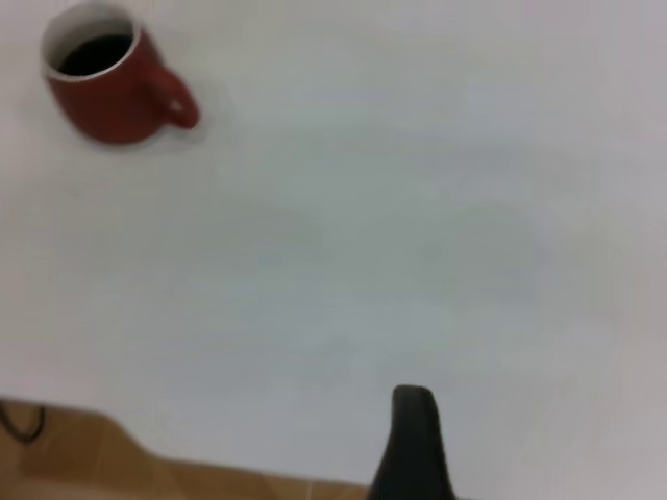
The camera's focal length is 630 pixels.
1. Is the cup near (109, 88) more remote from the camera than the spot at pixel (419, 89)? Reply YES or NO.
NO
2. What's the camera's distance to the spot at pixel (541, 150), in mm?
554 mm
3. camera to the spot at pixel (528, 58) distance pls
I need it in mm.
593 mm
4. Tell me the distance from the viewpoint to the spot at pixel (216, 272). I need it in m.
0.515 m
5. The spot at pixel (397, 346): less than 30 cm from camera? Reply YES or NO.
NO
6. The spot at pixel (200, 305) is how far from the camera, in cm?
50.4 cm
